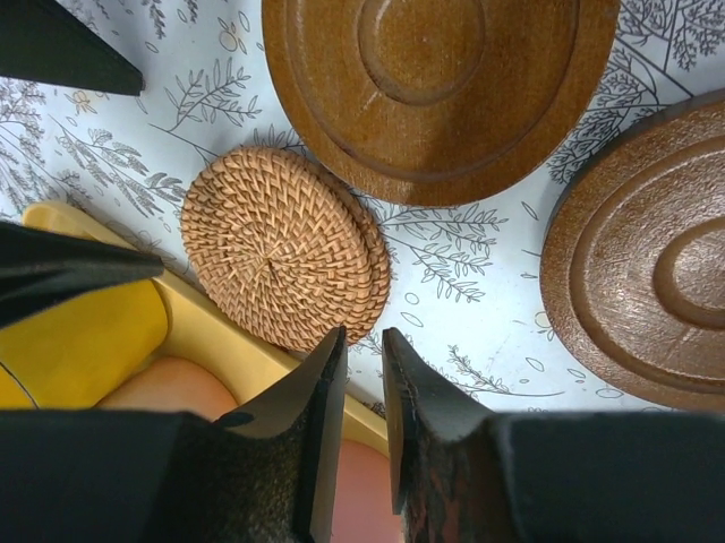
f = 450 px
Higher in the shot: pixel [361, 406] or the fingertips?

The fingertips.

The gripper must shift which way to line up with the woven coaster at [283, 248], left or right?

Left.

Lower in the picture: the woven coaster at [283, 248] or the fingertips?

The fingertips.

